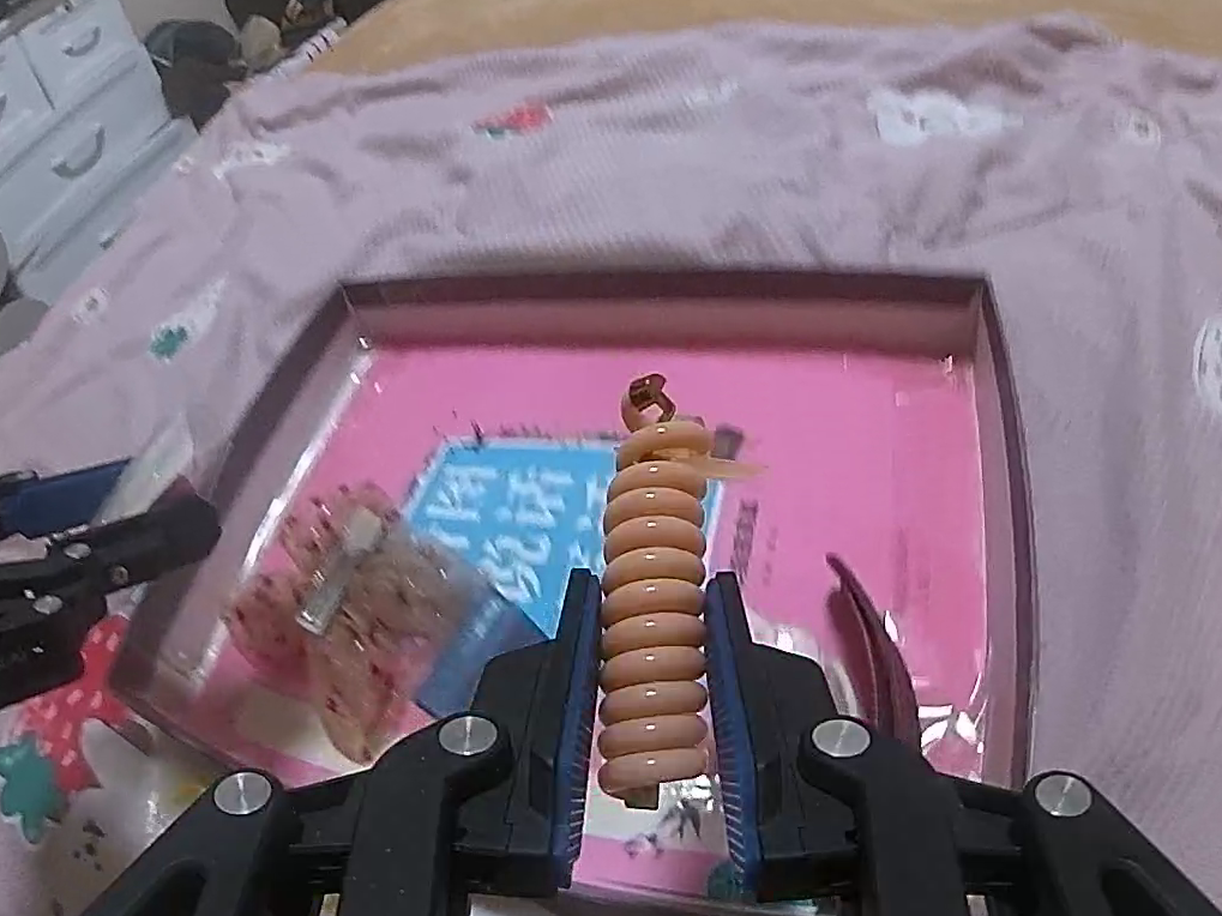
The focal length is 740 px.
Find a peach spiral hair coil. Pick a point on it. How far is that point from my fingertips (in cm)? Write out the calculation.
Where the fingertips would meet: at (657, 615), depth: about 12.9 cm
Peach spiral hair coil: at (655, 498), depth: about 12.3 cm
Ahead = object depth - fingertip depth = 12.3 - 12.9 = -0.6 cm
Right of the fingertips: about 0.0 cm
Down from the fingertips: about -2.2 cm
Distance = sqrt(ahead^2 + right^2 + down^2) = sqrt((-0.6)^2 + 0.0^2 + (-2.2)^2) = 2.3 cm
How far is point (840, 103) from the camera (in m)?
0.418
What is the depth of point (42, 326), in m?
0.470
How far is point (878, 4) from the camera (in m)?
0.594
